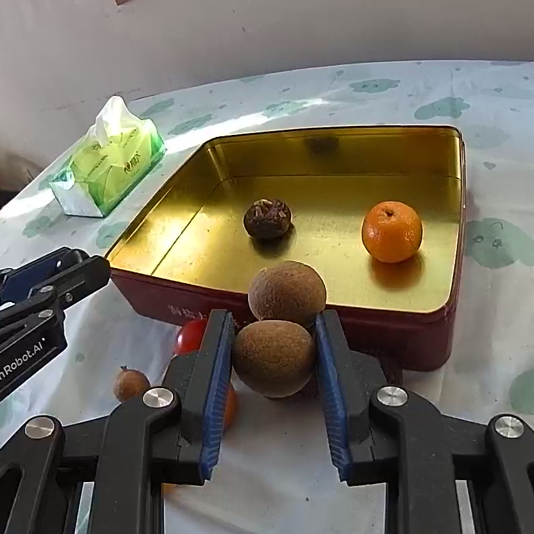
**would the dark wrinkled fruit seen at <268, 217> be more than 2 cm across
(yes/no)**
yes

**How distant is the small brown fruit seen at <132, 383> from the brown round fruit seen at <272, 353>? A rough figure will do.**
15 cm

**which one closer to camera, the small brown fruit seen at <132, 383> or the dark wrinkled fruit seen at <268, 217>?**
the small brown fruit

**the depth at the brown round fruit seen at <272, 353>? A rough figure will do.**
11 cm

